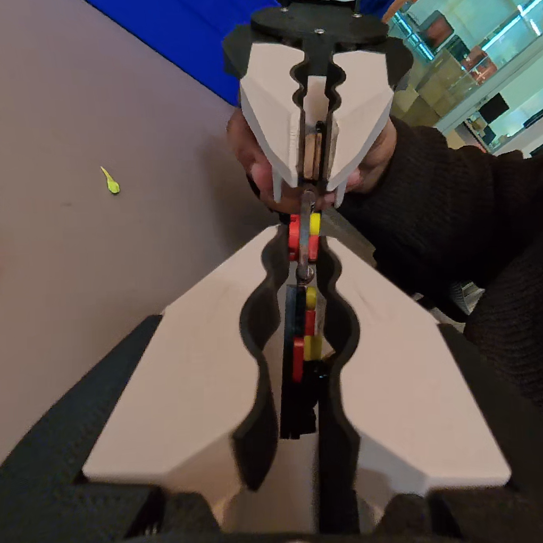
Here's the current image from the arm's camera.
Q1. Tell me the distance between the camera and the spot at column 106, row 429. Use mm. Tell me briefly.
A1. The spot at column 106, row 429 sits about 73 mm away.

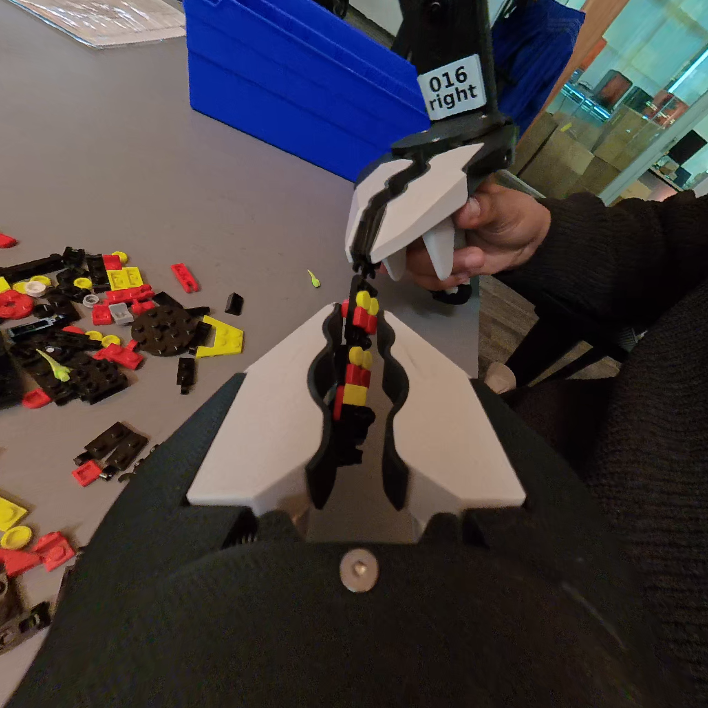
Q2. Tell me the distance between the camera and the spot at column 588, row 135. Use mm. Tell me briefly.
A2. The spot at column 588, row 135 sits about 3546 mm away.

